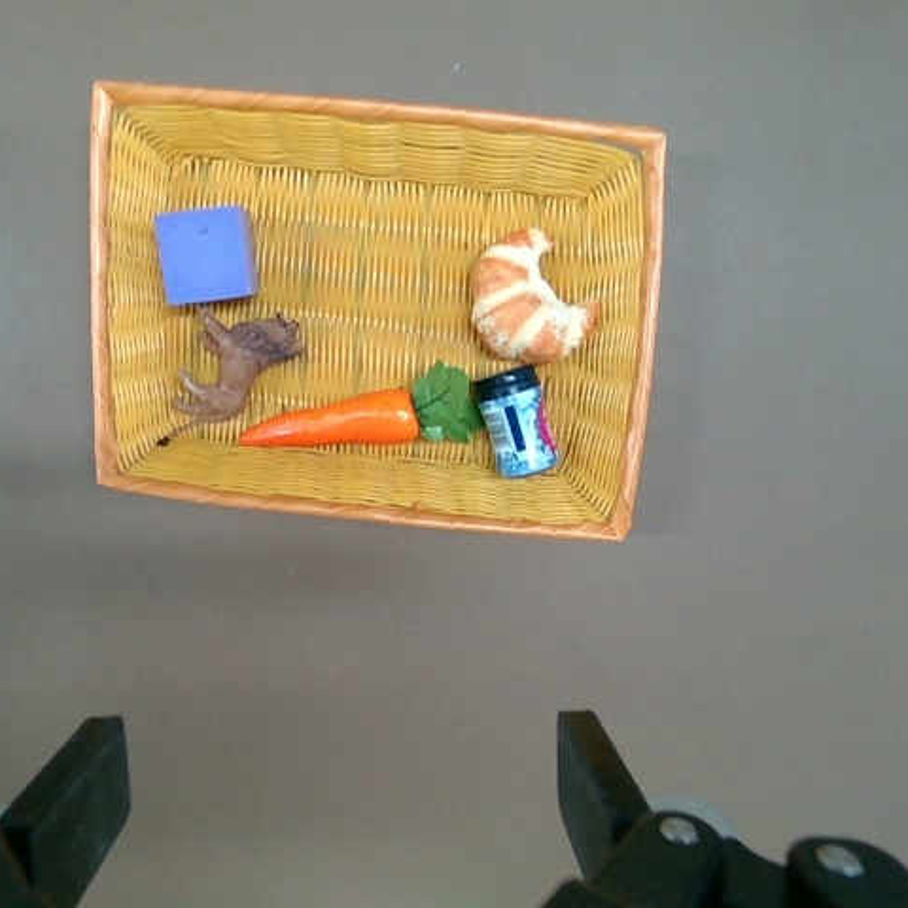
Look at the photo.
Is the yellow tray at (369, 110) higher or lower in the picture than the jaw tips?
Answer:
In the picture, the yellow tray at (369, 110) appears higher than the jaw tips.
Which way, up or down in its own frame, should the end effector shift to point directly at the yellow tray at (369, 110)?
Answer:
Go up.
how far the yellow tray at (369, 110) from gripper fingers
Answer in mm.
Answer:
My estimate: 436 mm.
